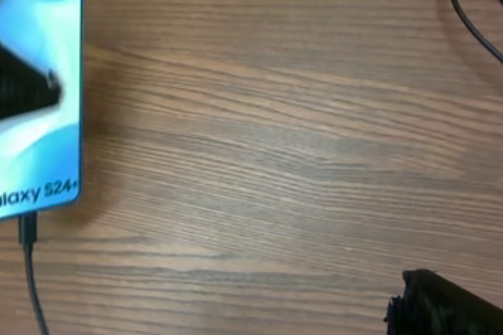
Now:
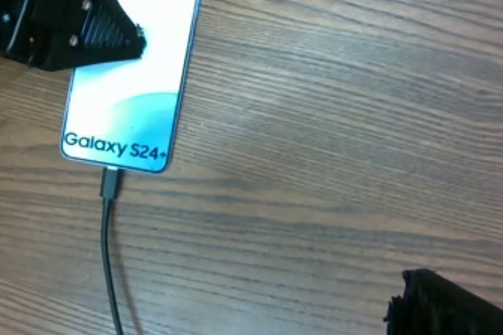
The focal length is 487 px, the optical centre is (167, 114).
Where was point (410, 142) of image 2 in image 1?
[273, 199]
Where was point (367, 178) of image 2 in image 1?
[243, 230]
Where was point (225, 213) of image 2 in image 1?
[133, 266]
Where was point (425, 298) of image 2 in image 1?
on the gripper
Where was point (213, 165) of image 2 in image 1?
[123, 226]
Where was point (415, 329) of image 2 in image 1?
on the gripper
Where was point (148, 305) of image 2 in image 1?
out of view
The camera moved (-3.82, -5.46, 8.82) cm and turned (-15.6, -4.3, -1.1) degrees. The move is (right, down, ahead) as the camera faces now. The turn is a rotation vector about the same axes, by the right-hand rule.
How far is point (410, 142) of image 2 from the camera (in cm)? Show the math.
Same point in image 1: (273, 199)
Lens distortion: small
With the camera's turn undone = (273, 199) rotated by (15.6, 4.3, 1.1) degrees = (310, 68)
Parallax in x = 310 − 410 = -100 px
Pixels from centre = 310 − 167 = 143 px
Depth = (focal length × move right − pixels from centre × move ahead) / parallax = (487 × (-3.82) − 143 × 8.82) / (-100) = (-1860.34 − 1261.26) / (-100) = -3121.6 / (-100) = 31.2 cm
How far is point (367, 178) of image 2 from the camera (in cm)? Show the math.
Same point in image 1: (243, 230)
Lens distortion: small
With the camera's turn undone = (243, 230) rotated by (15.6, 4.3, 1.1) degrees = (278, 98)
Parallax in x = 278 − 367 = -89 px
Pixels from centre = 278 − 167 = 111 px
Depth = (focal length × move right − pixels from centre × move ahead) / parallax = (487 × (-3.82) − 111 × 8.82) / (-89) = (-1860.34 − 979.02) / (-89) = -2839.36 / (-89) = 31.9 cm
